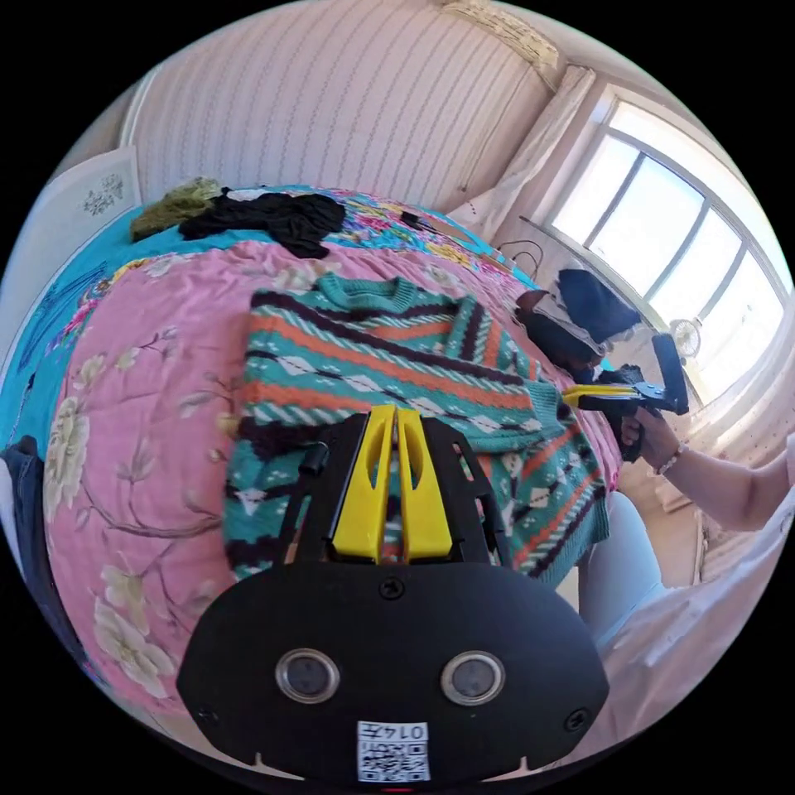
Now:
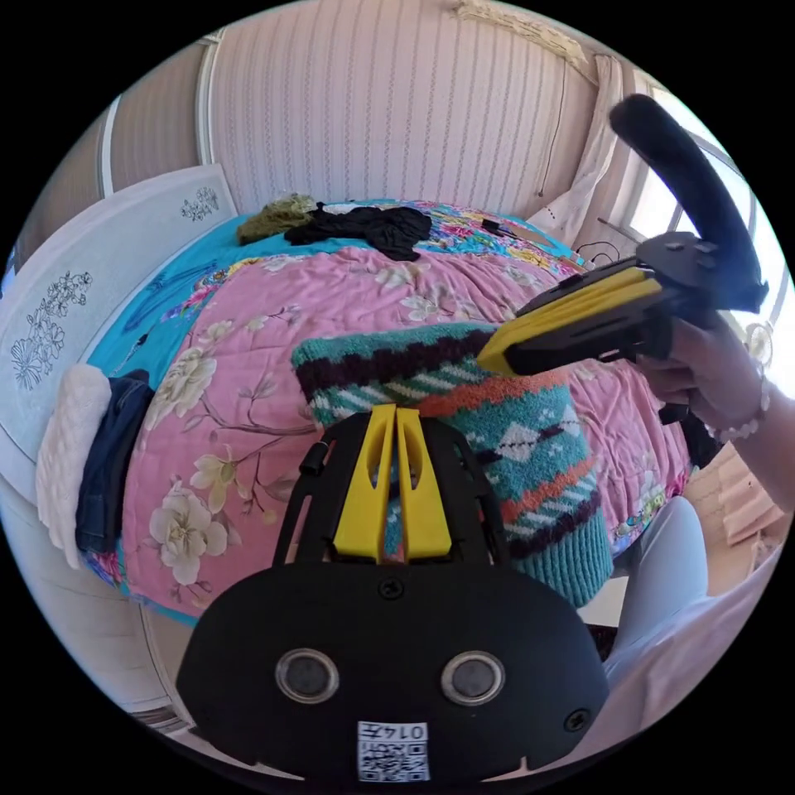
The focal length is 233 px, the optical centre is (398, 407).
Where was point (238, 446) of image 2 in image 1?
[132, 555]
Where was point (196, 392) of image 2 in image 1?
[76, 470]
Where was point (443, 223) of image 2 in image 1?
[358, 213]
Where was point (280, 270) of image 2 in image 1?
[162, 275]
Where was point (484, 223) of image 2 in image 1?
[403, 215]
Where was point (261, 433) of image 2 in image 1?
[150, 537]
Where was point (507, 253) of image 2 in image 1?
[426, 249]
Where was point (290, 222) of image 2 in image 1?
[188, 211]
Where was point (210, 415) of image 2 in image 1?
[95, 507]
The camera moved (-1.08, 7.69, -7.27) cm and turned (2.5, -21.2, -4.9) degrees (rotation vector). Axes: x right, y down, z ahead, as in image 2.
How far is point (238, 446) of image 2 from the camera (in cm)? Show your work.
In image 1: (132, 555)
Lens distortion: too large to triangulate
Estimated depth ≈ 25.1 cm
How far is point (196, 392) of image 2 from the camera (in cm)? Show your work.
In image 1: (76, 470)
Lens distortion: too large to triangulate
Estimated depth ≈ 29.4 cm
